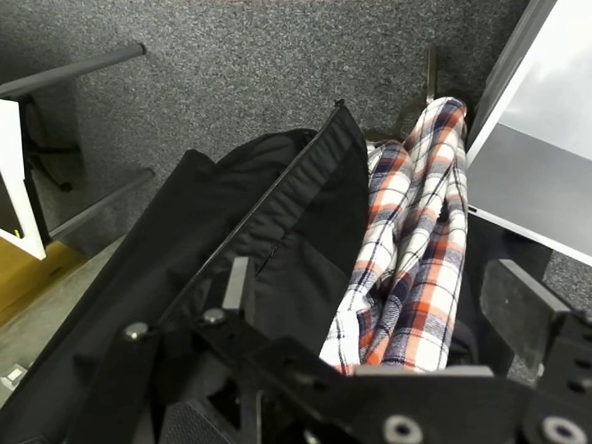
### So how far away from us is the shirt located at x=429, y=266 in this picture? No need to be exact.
About 53 centimetres

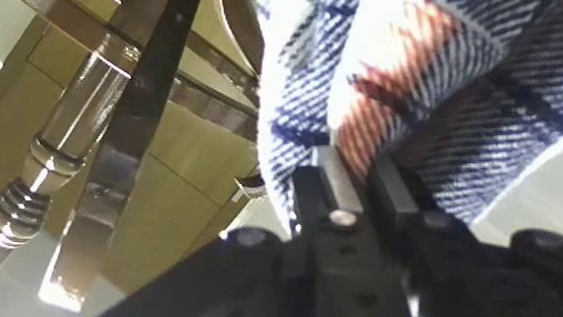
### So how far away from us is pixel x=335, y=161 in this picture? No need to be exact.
About 15 centimetres

